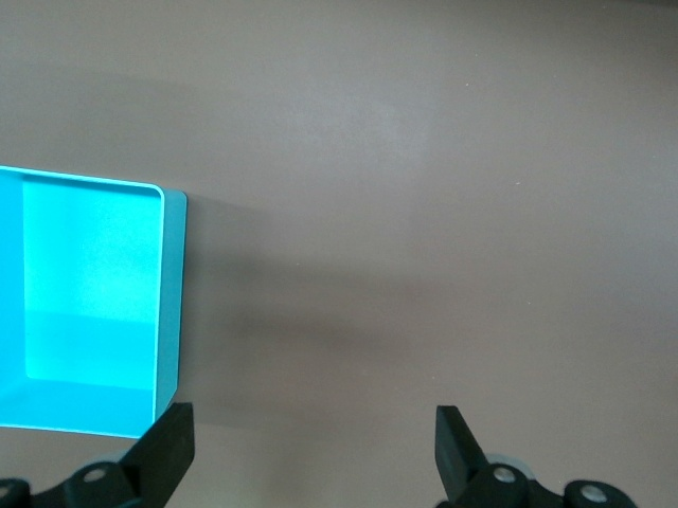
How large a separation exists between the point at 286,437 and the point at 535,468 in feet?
1.31

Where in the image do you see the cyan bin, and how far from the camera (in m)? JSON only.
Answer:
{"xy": [170, 306], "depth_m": 0.540}

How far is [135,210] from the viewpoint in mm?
571

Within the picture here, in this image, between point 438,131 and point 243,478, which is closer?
point 438,131

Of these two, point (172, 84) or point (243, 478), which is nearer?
point (172, 84)

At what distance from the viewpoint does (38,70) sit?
0.54 m

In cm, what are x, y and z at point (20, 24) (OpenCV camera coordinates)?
(-41.6, -30.3, 53.0)

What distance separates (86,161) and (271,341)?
0.36 metres

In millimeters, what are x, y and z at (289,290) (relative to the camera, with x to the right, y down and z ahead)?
(-76, 46, 596)

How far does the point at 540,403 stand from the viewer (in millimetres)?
633

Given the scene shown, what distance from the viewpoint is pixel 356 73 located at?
0.55 m

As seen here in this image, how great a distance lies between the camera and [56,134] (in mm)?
553

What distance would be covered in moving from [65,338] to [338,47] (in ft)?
1.86

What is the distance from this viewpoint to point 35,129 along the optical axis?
1.810ft

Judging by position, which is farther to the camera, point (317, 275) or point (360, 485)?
point (360, 485)

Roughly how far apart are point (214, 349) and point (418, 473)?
37.7 centimetres

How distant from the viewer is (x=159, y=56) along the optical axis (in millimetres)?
540

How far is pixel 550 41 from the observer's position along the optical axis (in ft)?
1.79
